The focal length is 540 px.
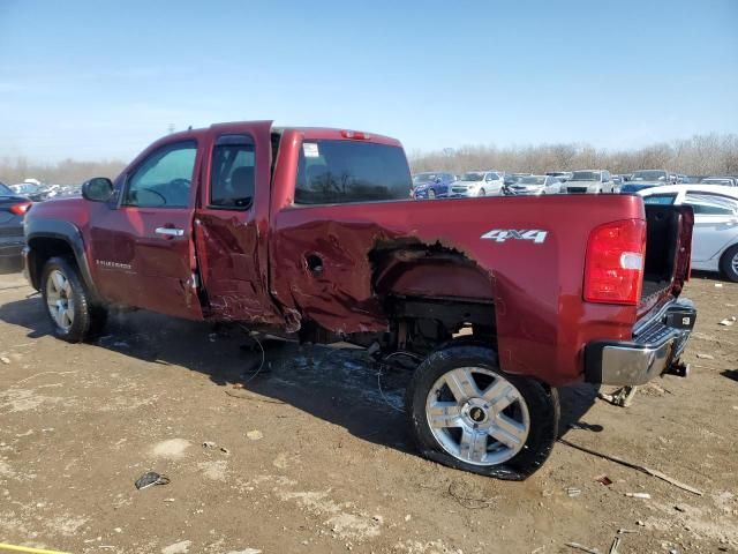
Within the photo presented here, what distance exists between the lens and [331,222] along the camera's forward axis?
3.38 meters

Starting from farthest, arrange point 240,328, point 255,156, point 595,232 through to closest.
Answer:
1. point 240,328
2. point 255,156
3. point 595,232

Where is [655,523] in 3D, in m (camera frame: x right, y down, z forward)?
(1.43, 1.23, 2.72)

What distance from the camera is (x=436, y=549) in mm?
2533

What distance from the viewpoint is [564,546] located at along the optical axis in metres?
2.55

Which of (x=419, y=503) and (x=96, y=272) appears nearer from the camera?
(x=419, y=503)

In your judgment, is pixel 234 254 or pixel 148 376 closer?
pixel 234 254

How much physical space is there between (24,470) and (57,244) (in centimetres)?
308

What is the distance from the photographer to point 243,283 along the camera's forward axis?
400cm

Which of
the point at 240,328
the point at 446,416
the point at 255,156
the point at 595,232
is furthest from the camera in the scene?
the point at 240,328

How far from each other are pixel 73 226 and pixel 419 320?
3.55 metres

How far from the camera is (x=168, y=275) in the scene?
4.39 meters

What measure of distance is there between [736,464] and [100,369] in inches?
193

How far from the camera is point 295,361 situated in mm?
5098

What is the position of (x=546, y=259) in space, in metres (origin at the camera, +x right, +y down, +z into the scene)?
(0.88, -0.09, 2.70)

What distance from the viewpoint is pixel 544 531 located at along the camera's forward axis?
2662 mm

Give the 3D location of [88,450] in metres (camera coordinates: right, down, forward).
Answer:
(-1.77, 1.10, 3.44)

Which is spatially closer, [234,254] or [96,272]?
[234,254]

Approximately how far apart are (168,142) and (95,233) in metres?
1.19

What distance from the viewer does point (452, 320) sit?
11.2ft

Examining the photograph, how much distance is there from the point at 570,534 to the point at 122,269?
4.02m

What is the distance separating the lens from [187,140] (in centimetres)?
438

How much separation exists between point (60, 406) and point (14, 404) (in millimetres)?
383
